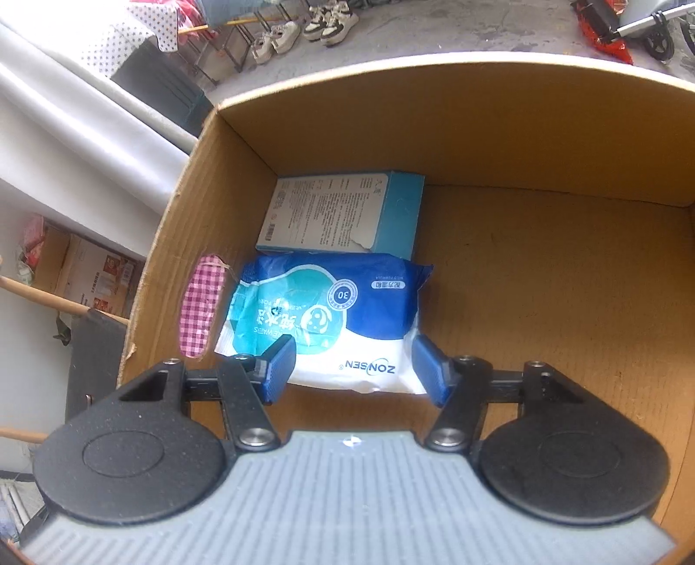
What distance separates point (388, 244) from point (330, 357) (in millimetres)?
84

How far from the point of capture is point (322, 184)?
255 millimetres

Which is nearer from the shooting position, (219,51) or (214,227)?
(214,227)

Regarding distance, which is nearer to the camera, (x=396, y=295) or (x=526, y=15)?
(x=396, y=295)

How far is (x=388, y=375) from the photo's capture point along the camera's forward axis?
0.175 metres

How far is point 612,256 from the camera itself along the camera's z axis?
180 mm

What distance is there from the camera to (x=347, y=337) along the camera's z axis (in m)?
0.190

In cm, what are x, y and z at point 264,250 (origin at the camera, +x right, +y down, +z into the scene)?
(-7.5, -1.5, 26.6)

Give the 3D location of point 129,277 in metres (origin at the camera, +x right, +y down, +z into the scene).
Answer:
(-1.027, 0.047, 1.224)

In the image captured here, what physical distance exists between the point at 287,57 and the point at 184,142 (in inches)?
26.76

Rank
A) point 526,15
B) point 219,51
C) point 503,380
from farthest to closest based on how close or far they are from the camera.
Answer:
point 219,51 → point 526,15 → point 503,380

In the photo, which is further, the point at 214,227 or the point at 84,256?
the point at 84,256

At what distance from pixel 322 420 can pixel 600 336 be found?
0.208 meters

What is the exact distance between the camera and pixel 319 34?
1.210 meters

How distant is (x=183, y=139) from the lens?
1058mm

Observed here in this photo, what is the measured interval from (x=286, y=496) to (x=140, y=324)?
194 millimetres

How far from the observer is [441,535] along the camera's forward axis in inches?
1.37

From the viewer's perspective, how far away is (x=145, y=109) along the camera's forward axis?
2.953 feet

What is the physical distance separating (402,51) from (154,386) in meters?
1.331

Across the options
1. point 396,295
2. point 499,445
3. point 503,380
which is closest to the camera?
point 499,445

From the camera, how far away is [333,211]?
0.242 meters

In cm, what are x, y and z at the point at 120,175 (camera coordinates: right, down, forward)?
(-79.4, -31.2, 86.0)

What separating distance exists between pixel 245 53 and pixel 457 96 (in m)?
1.866
